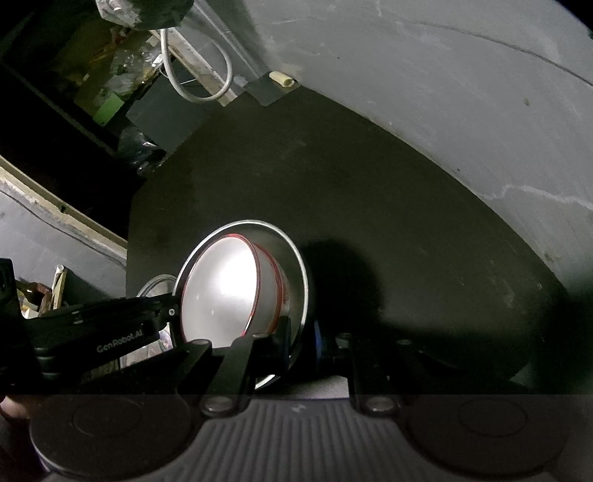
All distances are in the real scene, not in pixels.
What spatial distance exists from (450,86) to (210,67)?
0.81 m

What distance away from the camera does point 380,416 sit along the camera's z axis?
5.0 cm

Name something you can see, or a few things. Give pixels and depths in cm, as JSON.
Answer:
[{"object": "white bowl", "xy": [222, 293], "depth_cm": 17.4}]

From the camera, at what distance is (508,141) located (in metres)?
0.13

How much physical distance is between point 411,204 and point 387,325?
110mm

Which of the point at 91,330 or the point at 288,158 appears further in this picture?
the point at 288,158

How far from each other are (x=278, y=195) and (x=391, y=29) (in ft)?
0.73

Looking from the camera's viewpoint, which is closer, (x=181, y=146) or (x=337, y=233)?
(x=337, y=233)

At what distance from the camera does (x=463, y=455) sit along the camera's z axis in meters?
0.03

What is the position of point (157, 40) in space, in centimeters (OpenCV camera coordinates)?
(-101.0, -150.6, 127.0)

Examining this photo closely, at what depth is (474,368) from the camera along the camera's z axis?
0.15 meters

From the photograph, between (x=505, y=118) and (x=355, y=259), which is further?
(x=355, y=259)

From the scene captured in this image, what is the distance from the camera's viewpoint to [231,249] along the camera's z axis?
0.17 m

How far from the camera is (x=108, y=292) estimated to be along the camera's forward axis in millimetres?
1052

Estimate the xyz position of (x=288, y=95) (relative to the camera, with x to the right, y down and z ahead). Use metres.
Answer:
(-0.026, -0.295, 0.441)

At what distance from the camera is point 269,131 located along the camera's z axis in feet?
1.34

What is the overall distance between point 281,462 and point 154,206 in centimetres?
58.0

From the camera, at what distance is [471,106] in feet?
0.46
